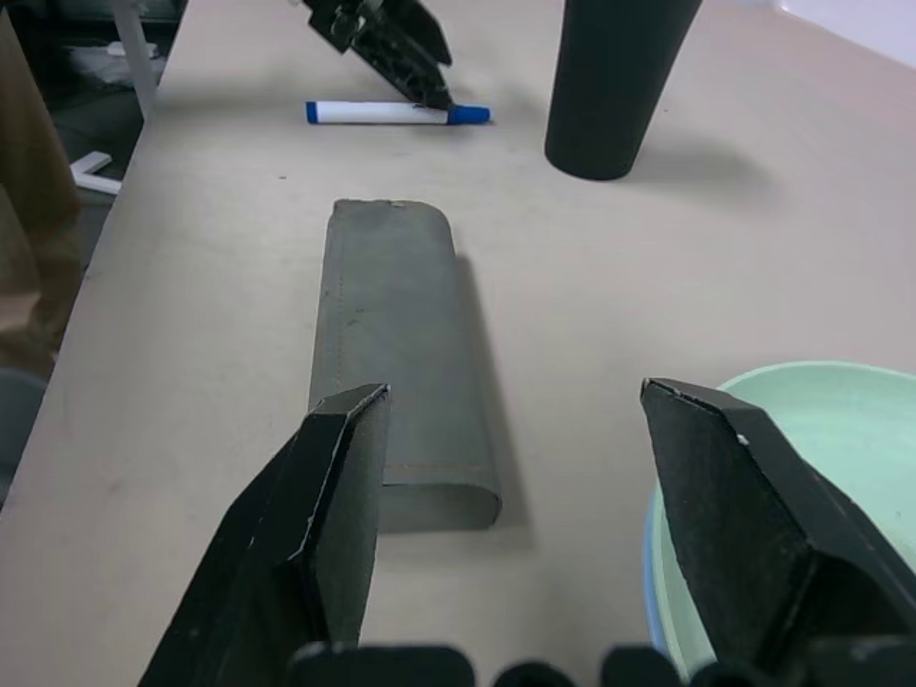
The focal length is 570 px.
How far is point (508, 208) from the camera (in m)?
0.313
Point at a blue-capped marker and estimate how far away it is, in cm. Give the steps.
Location: (319, 113)
Endpoints: (305, 112), (490, 114)
Size in the image = √((490 - 305)² + (114 - 112)²) = 185 px
Physical size ≈ 12.2 cm
Distance = focal length · physical size / size in the image = 570 · 12.2 / 185 = 37.6 cm
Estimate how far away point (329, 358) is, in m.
0.194
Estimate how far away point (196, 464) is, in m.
0.182
